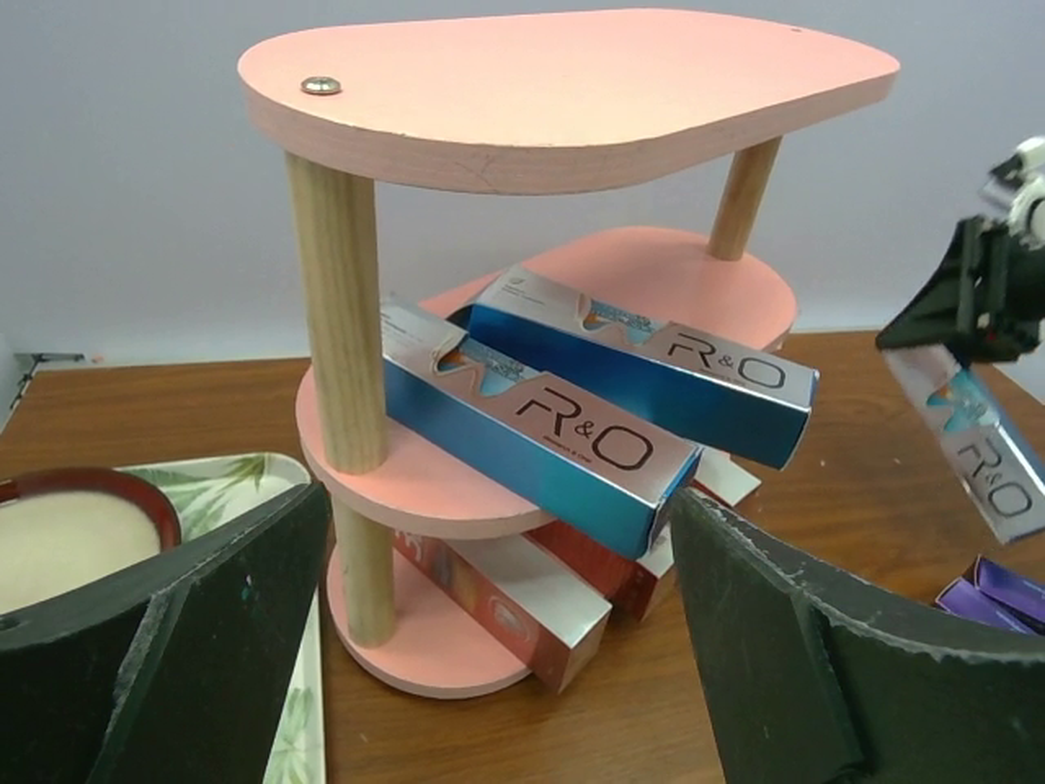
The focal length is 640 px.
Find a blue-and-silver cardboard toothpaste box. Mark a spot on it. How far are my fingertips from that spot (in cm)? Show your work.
Where the fingertips would meet: at (497, 502), depth ≈ 14.8 cm
Blue-and-silver cardboard toothpaste box: at (582, 458), depth ≈ 26.9 cm
Forward = object depth - fingertip depth = 26.9 - 14.8 = 12.1 cm
Right of the fingertips ≈ 2.9 cm
Down from the fingertips ≈ 0.1 cm
Straight-line distance = √(forward² + right² + down²) = √(12.1² + 2.9² + 0.1²) = 12.4 cm
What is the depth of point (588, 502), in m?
0.272
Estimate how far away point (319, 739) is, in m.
0.373
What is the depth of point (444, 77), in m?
0.235
